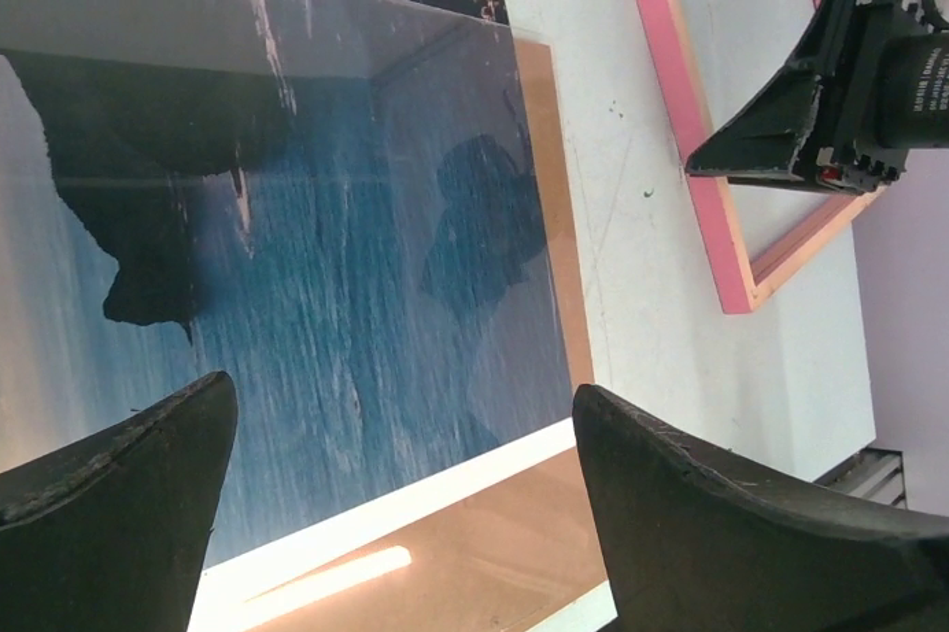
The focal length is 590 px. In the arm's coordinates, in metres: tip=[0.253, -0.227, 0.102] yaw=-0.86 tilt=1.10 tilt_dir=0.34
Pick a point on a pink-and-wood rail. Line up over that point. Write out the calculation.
Pink-and-wood rail: pixel (749, 280)
Where the gripper would land: (261, 398)
Gap right in the picture ≈ 0.363 m
Gap up in the picture ≈ 0.082 m
Picture right, in the arm's axes = (cos(yaw), sin(yaw)) = (cos(-0.86), sin(-0.86)) = (0.652, -0.758)
Picture up, in the arm's axes = (-sin(yaw), cos(yaw)) = (0.758, 0.652)
Move = gap right × picture right + gap up × picture up = 0.363 × (0.652, -0.758) + 0.082 × (0.758, 0.652) = (0.299, -0.222) m
New position = tip + move = (0.253, -0.227) + (0.299, -0.222) = (0.552, -0.449) m
Distance to move = √(0.299² + (-0.222)²) = 0.372 m
Already lined up (within 0.02 m)? 0.372 ≥ 0.02, so no
